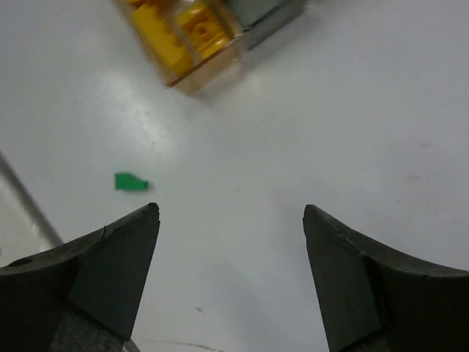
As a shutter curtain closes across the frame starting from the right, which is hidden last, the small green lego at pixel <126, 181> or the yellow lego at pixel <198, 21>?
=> the small green lego
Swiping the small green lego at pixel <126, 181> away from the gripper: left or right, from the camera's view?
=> left
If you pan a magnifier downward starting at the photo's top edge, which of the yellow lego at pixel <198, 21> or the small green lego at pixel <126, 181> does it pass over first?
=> the yellow lego
